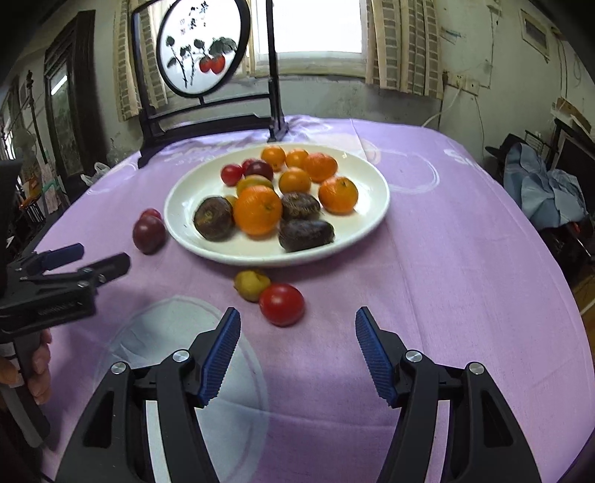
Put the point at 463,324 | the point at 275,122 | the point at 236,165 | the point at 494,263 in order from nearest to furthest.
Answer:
the point at 463,324, the point at 494,263, the point at 236,165, the point at 275,122

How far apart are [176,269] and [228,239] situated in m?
0.06

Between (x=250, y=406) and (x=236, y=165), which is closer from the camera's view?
(x=250, y=406)

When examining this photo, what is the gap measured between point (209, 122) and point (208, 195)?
0.937 ft

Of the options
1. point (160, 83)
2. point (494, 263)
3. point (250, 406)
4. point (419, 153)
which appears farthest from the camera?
point (160, 83)

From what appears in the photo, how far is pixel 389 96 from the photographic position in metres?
0.81

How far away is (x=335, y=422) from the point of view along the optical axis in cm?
10.9

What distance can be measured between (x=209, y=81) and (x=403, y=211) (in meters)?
0.45

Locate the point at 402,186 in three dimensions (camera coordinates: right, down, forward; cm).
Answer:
(14.3, -9.2, 28.4)

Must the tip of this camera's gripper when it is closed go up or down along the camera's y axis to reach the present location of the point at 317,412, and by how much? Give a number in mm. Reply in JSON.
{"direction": "down", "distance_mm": 61}

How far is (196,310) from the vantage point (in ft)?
0.56

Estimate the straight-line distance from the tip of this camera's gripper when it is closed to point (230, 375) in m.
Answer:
0.07

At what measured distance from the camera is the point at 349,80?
79.6 cm

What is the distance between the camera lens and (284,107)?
0.94 meters

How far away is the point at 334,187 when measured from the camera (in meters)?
0.23

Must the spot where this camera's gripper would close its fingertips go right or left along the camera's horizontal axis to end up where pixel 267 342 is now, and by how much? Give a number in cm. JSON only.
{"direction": "left", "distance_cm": 2.3}

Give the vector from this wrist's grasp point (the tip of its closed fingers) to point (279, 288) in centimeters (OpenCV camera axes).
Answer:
(-1.4, -1.2, 2.5)

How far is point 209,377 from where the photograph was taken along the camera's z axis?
2.75 inches

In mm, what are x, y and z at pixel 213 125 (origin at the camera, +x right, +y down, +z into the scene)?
(-194, -293, 439)

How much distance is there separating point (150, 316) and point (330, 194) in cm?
21.0

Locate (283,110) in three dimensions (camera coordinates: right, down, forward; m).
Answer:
(-0.071, -0.683, 0.947)

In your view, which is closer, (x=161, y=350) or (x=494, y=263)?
(x=161, y=350)

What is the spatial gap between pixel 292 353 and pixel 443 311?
0.404 feet

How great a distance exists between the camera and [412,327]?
150 millimetres

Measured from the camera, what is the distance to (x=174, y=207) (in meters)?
0.23

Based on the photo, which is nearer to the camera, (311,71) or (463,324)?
(463,324)

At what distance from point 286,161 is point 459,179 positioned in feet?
0.93
